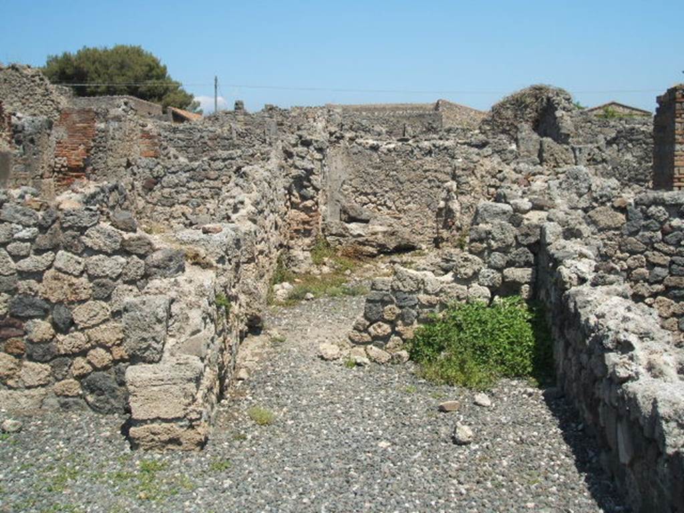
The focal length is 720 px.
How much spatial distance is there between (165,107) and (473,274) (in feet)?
136

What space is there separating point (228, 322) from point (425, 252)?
6.71 m

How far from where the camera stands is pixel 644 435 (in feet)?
12.9

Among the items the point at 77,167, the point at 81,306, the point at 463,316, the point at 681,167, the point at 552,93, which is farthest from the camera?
the point at 552,93

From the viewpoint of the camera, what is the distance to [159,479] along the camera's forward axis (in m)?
4.89

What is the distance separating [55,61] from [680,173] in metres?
43.4

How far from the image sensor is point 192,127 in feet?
44.3

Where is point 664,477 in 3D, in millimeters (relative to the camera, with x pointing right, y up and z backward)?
(1617, -1106, -3605)

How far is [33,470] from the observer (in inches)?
196

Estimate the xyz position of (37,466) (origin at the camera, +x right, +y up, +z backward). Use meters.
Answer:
(-2.13, -1.47, -5.03)

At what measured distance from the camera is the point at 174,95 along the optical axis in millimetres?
47406

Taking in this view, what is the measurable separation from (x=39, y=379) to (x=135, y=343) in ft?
3.66

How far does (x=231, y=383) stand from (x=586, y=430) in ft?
10.3

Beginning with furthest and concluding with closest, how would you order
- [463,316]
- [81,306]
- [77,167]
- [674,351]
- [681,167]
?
[77,167], [681,167], [463,316], [81,306], [674,351]

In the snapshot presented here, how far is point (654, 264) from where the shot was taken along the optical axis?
7.71 metres

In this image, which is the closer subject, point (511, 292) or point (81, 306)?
point (81, 306)

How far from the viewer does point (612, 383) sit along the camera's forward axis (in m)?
4.67

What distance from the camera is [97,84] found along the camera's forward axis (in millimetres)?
44281

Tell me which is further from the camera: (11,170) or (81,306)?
(11,170)

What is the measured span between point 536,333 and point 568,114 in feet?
43.0

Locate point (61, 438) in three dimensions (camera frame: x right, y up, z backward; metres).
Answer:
(-2.12, -1.38, -5.45)

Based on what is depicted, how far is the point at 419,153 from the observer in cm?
1339

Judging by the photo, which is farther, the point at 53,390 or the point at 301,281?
the point at 301,281
